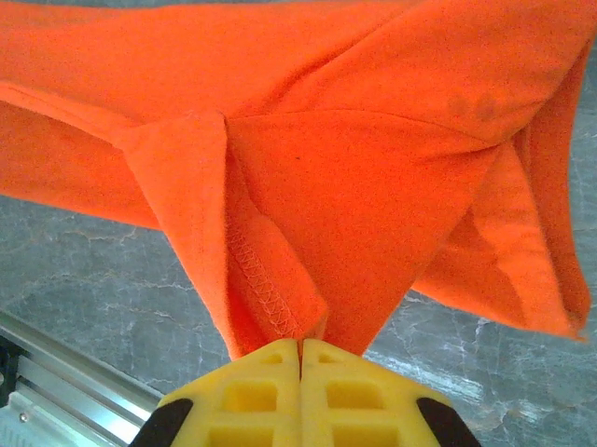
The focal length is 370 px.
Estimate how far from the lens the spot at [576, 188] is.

~18.9 cm.

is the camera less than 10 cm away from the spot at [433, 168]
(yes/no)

No.

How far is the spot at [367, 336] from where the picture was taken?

~14.3 cm.

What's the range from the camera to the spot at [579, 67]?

~17.9 cm.

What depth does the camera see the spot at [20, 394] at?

~38.5 cm.

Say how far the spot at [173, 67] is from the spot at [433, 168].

~16.6 cm.

